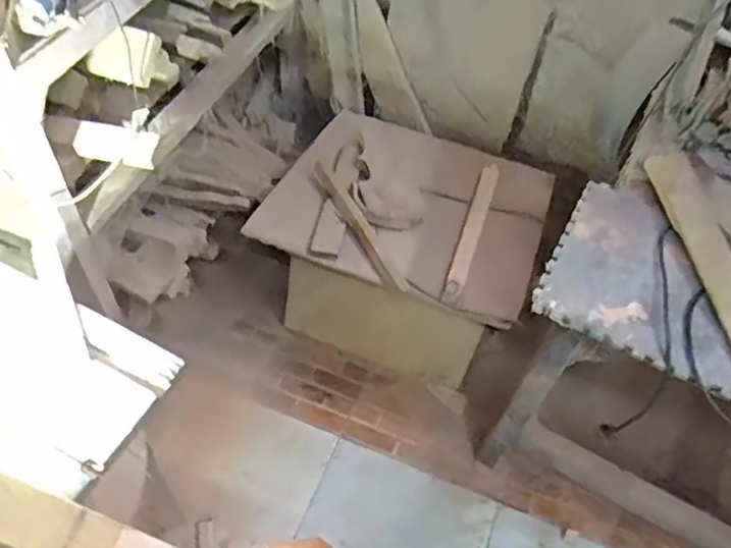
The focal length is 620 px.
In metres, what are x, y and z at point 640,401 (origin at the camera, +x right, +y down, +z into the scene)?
(0.669, 0.311, 1.509)

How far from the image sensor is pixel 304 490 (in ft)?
4.513

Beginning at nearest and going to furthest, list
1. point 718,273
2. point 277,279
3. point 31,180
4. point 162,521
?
point 718,273 < point 31,180 < point 162,521 < point 277,279

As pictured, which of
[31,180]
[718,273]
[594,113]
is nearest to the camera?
[718,273]

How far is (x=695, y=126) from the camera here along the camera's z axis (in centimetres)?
102.8

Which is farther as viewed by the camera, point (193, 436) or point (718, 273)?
point (193, 436)

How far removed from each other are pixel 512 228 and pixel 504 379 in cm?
36.0

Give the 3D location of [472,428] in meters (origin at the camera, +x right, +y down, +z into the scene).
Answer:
(0.262, 0.377, 1.517)

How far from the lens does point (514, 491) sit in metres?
1.439

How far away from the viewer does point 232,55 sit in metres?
1.381

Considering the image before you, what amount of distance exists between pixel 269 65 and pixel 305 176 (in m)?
0.456

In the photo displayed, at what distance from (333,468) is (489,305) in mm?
513

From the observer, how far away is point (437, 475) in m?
1.444

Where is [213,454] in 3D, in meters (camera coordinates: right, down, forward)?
(-0.355, 0.423, 1.450)

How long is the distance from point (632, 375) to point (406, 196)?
2.256ft

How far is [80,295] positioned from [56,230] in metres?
0.175

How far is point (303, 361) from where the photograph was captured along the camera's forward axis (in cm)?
162.5

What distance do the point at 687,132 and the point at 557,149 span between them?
60.6 cm

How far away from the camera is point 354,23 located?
155.2cm

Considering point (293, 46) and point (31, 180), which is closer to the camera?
point (31, 180)

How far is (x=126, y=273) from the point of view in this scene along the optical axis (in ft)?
4.140

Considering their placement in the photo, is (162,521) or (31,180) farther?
(162,521)

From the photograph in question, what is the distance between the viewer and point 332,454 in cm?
143.5
